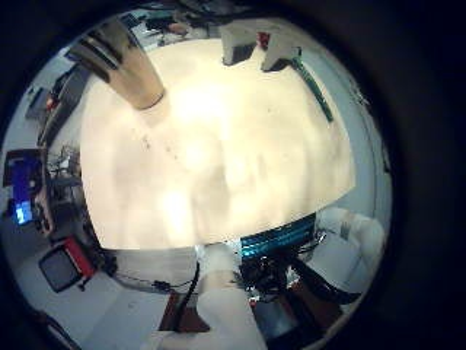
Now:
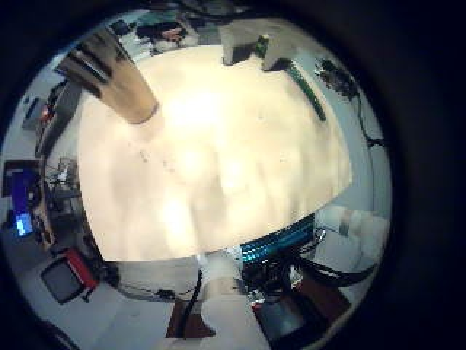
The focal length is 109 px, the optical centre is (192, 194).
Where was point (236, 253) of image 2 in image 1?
[235, 246]
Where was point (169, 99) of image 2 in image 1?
[175, 89]
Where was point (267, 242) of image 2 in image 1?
[266, 239]
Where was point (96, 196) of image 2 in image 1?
[98, 182]
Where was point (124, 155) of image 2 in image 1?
[127, 141]
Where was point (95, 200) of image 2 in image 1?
[96, 186]
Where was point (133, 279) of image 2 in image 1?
[130, 269]
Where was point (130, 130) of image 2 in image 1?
[135, 116]
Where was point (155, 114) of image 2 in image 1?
[161, 100]
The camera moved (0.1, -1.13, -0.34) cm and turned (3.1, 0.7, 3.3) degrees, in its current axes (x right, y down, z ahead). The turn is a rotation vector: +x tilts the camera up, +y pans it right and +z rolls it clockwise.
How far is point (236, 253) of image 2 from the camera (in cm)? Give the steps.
Same point in image 1: (235, 246)
Lens distortion: too large to triangulate
Depth by eye ≈ 28.4 cm
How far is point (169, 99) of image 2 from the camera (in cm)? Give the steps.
Same point in image 1: (175, 89)
Lens distortion: too large to triangulate
Depth by eye ≈ 23.8 cm
